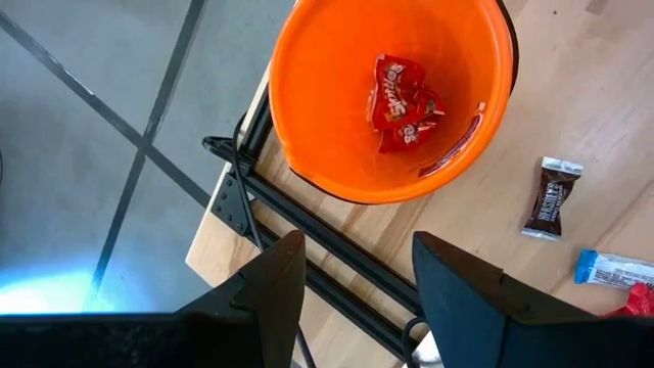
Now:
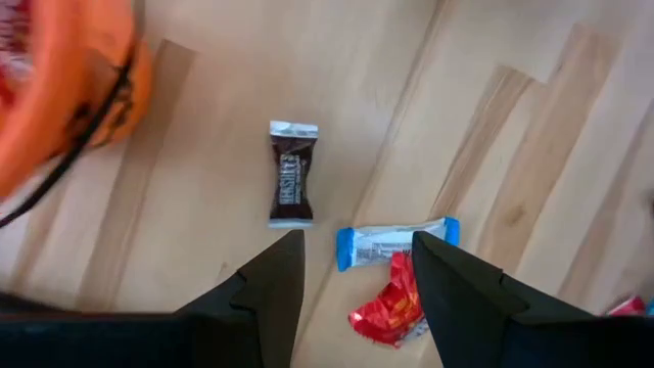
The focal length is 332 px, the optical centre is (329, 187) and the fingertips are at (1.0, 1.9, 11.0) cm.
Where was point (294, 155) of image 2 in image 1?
[559, 185]
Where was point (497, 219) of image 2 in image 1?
out of view
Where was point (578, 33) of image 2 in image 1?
out of view
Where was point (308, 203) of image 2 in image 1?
[559, 223]
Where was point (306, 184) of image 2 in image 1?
[561, 209]
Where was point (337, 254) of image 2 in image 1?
[576, 268]
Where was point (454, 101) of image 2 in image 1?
out of view
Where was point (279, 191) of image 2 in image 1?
[540, 209]
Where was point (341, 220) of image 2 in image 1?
[584, 242]
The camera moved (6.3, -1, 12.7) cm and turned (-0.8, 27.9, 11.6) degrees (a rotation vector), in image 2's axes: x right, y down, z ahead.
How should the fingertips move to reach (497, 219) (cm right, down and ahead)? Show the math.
Same point in image 1: out of view, so can't triangulate
Depth by eye ≈ 25.8 cm
Right of the camera = (x - centre x) · depth / focal length = (497 - 329) · 25.8 / 332 = 13.1 cm
Down from the camera = (y - centre y) · depth / focal length = (219 - 187) · 25.8 / 332 = 2.5 cm
Offset = (right, down, depth) - fingertips = (13.1, 2.5, 25.8) - (1.0, 1.9, 11.0) = (12.1, 0.6, 14.8) cm
Would closing now pinch that exact spot? no
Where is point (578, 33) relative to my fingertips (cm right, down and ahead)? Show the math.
Same point in image 1: out of view, so can't triangulate
Depth by eye ≈ 24.2 cm
Right of the camera ≈ 18.4 cm
Down from the camera ≈ -11.4 cm
Offset = (right, down, depth) - fingertips = (18.4, -11.4, 24.2) - (1.0, 1.9, 11.0) = (17.4, -13.3, 13.2) cm
Would closing now pinch that exact spot? no
